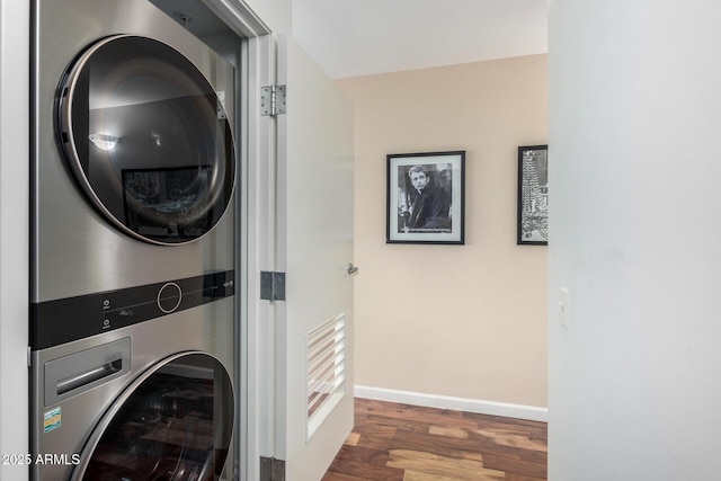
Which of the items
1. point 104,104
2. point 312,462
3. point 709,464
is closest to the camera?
point 709,464

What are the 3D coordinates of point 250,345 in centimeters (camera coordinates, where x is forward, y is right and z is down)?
(136, -41, 39)

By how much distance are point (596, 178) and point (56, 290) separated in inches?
46.3

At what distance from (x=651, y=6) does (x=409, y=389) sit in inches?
95.9

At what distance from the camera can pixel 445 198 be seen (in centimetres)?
247

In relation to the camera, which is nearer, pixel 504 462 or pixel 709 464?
pixel 709 464

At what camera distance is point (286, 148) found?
1.36 m

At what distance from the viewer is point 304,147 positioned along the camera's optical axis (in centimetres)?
151

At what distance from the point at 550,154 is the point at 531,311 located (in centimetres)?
145

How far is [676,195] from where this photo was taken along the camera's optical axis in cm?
57

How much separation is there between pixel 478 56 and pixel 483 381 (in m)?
2.13

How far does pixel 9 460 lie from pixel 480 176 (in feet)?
7.92

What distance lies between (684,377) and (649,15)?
1.99ft

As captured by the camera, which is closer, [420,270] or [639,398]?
[639,398]

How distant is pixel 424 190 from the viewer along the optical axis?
251 cm

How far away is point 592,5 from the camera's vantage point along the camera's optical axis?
2.78ft

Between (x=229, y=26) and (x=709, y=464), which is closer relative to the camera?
(x=709, y=464)

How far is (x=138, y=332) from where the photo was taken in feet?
2.96

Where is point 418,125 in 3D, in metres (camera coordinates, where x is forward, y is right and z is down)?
(2.52, 0.40, -0.80)

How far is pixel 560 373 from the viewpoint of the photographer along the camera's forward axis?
1103 mm

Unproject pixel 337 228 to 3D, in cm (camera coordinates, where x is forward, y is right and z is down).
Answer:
(186, -12, -6)

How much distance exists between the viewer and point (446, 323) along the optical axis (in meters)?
2.49

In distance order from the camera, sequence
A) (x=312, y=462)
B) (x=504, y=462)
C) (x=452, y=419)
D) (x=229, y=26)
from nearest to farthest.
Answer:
1. (x=229, y=26)
2. (x=312, y=462)
3. (x=504, y=462)
4. (x=452, y=419)
